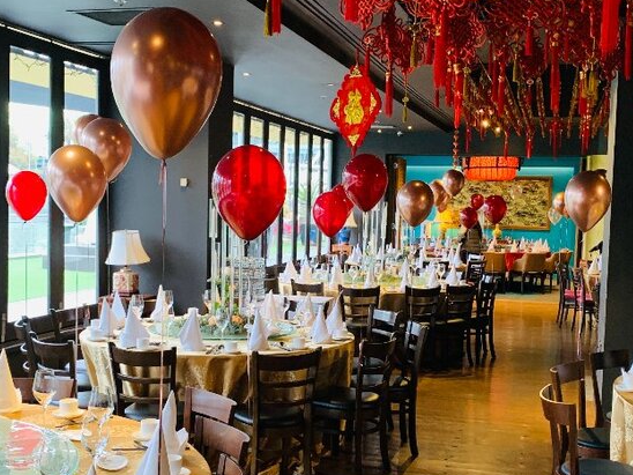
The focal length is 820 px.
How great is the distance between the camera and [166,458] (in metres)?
2.62

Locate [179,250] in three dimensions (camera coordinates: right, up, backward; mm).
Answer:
(-1586, -147, -9435)

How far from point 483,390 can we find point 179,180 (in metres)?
4.07

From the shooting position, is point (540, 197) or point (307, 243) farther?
point (540, 197)

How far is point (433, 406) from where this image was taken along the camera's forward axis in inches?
307

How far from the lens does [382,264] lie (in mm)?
11839

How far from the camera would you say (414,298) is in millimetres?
9414

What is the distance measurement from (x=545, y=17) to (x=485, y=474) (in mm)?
3055

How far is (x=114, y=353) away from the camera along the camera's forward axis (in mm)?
4924

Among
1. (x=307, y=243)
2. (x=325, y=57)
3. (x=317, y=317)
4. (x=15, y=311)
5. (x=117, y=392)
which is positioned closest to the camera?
(x=117, y=392)

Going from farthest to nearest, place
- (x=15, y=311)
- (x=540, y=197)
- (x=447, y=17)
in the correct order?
(x=540, y=197), (x=15, y=311), (x=447, y=17)

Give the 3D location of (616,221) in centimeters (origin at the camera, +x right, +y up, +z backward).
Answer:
(251, 13, -709)

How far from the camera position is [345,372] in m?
6.10

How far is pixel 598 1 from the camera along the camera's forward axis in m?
5.14

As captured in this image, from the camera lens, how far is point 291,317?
22.9ft

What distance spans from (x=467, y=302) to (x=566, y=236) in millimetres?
13119

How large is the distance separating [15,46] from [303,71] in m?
3.71

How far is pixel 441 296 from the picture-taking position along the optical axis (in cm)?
941

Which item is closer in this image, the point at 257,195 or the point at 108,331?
the point at 257,195

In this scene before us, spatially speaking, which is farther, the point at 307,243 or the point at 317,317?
the point at 307,243

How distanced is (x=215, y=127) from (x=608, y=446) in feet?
20.0

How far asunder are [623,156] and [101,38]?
5.01 metres

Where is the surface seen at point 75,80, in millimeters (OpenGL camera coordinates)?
(-2587, 1687, -8755)
